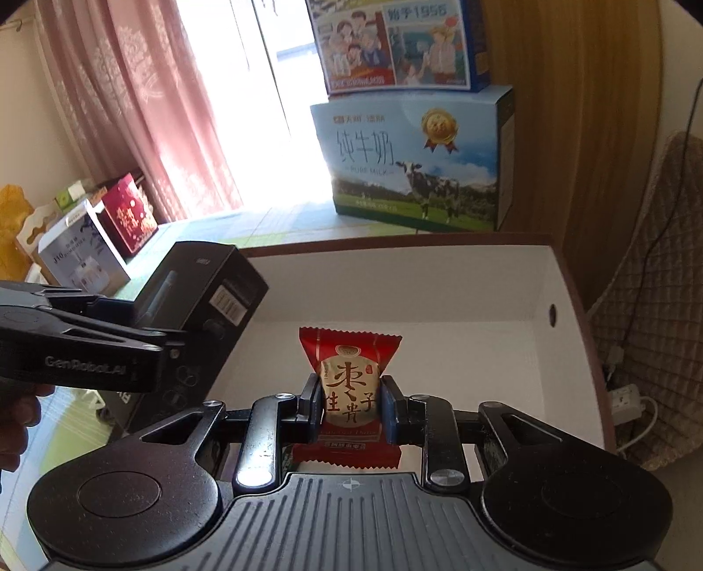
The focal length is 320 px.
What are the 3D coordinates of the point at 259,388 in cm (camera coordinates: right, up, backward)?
(-10.0, -9.2, -34.2)

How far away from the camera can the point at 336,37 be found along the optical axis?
34.5 cm

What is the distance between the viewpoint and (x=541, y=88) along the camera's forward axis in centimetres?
39.4

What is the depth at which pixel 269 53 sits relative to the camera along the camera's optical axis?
1.19 meters

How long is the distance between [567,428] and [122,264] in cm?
75.0

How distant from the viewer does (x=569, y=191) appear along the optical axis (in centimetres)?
52.1

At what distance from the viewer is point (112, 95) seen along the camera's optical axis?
1.08 meters

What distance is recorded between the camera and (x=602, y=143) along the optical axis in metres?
0.43

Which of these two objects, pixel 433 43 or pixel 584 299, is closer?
pixel 433 43

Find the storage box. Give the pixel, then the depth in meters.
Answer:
(439, 299), 0.325 meters

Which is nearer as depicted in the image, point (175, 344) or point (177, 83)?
point (175, 344)

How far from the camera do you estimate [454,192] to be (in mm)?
398

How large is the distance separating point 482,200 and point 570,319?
0.23 m

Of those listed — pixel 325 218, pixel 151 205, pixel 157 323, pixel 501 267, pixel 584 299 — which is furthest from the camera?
pixel 151 205

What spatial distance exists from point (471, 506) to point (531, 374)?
0.28 m

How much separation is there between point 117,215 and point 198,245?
0.58 meters

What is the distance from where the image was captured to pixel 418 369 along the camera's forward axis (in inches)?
12.60

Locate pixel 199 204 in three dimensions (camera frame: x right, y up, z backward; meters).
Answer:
(-0.827, 0.549, -1.611)

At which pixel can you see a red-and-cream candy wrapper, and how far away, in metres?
[350, 386], 0.125 metres
